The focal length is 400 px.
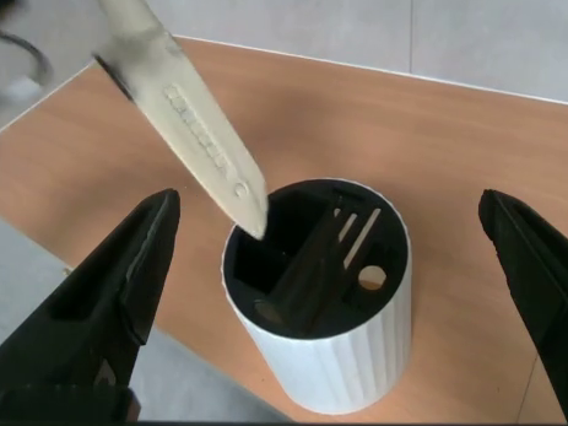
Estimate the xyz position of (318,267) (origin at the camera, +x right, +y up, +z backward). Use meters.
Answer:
(0.028, -0.042, -0.313)

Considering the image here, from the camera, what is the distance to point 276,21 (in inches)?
31.97

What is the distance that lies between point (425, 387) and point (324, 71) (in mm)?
645

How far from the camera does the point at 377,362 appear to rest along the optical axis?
13.65 inches

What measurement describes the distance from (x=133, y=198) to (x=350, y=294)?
542 mm

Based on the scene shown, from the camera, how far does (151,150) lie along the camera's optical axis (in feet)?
2.67

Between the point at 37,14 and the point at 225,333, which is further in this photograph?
the point at 37,14

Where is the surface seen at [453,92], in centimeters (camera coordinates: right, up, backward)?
(30.4, 21.5, -69.2)

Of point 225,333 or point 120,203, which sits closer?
point 225,333

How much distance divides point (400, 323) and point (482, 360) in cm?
15.3

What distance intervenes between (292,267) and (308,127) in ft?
1.52

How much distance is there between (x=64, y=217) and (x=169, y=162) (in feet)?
0.71

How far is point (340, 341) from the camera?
28.5 centimetres

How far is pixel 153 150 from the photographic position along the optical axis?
2.663 feet

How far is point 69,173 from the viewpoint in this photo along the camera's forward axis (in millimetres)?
839

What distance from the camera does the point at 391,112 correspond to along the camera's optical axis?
0.70 m

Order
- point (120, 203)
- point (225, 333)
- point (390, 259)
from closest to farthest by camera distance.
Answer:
point (390, 259) → point (225, 333) → point (120, 203)

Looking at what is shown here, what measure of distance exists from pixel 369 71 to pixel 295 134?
0.22m

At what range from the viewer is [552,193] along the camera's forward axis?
0.52 metres

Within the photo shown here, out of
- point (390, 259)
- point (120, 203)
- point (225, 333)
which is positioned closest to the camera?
point (390, 259)

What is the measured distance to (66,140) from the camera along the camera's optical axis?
930 millimetres

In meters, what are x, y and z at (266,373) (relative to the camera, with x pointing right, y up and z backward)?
(-0.019, -0.187, -0.464)
